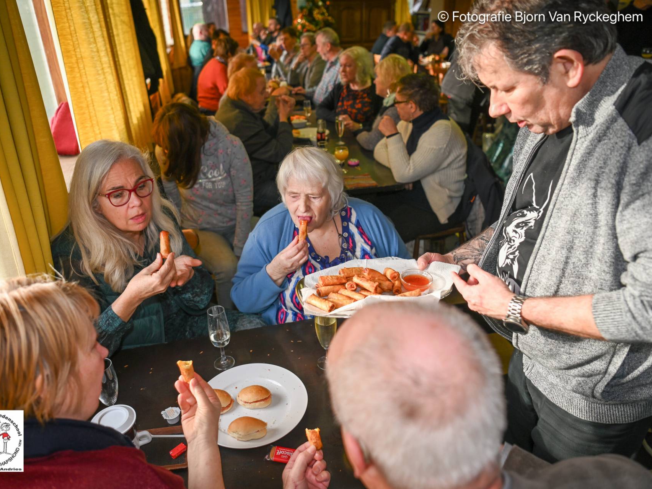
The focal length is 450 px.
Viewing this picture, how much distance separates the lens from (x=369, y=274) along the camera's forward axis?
6.76 feet

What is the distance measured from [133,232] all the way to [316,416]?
1402mm

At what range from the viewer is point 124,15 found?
4.40m

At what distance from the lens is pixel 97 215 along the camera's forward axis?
216 centimetres

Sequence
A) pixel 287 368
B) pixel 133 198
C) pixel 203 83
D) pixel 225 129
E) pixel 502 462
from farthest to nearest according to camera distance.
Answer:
pixel 203 83, pixel 225 129, pixel 133 198, pixel 287 368, pixel 502 462

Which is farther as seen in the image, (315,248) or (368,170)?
(368,170)

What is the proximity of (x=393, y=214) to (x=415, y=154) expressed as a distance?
0.57 metres

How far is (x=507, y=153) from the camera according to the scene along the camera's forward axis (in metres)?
5.41

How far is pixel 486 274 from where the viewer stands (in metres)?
1.55

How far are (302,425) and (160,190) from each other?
2.75 metres

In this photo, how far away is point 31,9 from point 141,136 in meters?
1.53

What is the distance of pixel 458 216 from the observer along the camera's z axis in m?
4.02

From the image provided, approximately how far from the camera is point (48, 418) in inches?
39.7

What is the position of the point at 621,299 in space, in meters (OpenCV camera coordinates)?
(0.79, 0.15, 1.21)

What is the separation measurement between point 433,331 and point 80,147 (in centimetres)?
331

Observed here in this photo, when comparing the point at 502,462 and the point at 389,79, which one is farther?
the point at 389,79

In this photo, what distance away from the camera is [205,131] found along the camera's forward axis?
11.8 ft

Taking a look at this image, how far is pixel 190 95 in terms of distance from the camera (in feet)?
29.6

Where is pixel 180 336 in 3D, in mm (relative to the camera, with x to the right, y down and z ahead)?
(-800, 503, 2428)

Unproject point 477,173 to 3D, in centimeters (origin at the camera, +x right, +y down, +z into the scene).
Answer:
(128, -60, 379)

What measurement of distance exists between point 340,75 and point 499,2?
15.8 feet

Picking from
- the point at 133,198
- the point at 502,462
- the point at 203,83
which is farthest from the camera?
the point at 203,83

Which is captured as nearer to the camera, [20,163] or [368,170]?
[20,163]
